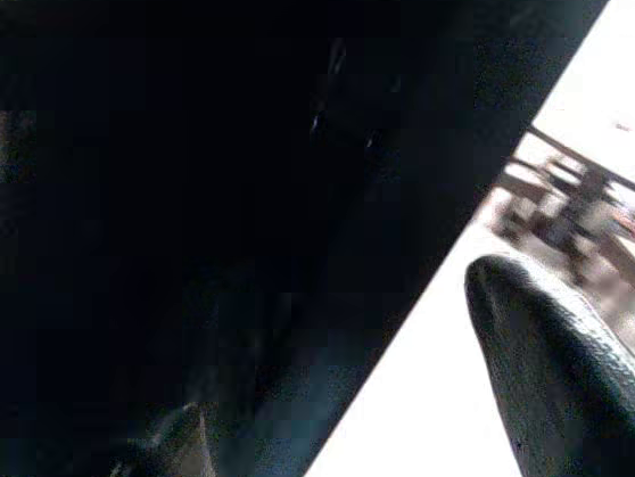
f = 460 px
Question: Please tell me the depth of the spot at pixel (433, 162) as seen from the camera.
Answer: 72 millimetres

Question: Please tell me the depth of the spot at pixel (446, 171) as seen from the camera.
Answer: 73 millimetres

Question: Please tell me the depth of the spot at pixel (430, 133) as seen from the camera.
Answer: 70 millimetres

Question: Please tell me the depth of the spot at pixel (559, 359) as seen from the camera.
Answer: 65 millimetres

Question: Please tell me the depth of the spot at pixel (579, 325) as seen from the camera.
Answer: 67 millimetres

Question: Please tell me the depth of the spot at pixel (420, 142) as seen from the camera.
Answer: 71 millimetres

